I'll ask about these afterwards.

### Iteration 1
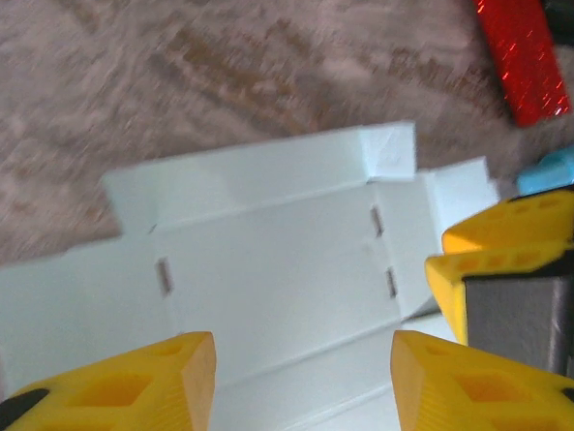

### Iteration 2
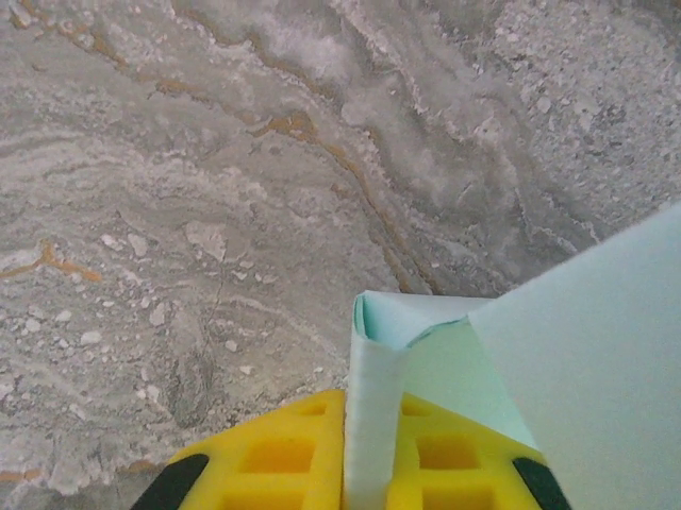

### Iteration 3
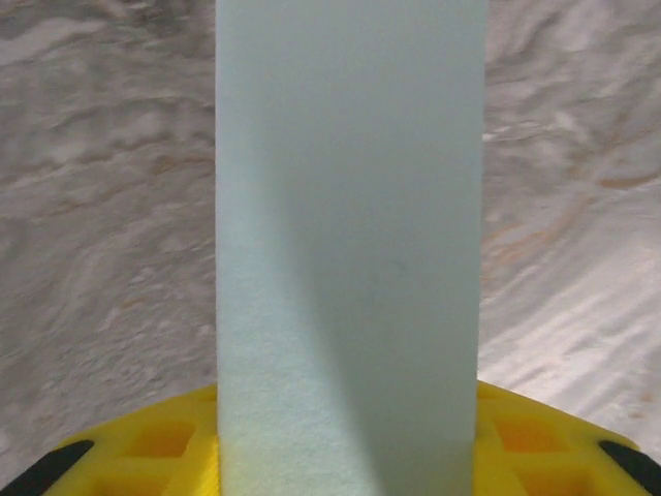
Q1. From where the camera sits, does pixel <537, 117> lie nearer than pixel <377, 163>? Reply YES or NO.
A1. NO

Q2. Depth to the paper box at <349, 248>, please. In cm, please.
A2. 6.3 cm

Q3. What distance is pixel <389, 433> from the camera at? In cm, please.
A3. 6.4 cm

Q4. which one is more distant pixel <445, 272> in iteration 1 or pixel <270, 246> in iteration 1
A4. pixel <270, 246> in iteration 1

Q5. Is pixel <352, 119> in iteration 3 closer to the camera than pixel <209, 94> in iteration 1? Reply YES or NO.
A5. YES

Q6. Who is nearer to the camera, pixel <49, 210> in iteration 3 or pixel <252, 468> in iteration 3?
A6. pixel <252, 468> in iteration 3

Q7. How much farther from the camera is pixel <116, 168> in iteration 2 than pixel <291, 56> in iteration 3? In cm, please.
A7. 3.3 cm

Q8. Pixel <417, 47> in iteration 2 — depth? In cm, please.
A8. 10.4 cm

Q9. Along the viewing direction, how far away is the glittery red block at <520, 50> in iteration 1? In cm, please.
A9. 27.9 cm

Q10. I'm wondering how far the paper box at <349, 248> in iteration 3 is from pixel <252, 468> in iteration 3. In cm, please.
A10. 3.8 cm

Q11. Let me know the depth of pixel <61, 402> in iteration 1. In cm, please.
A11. 6.2 cm

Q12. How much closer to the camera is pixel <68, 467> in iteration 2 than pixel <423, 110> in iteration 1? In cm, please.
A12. 19.0 cm

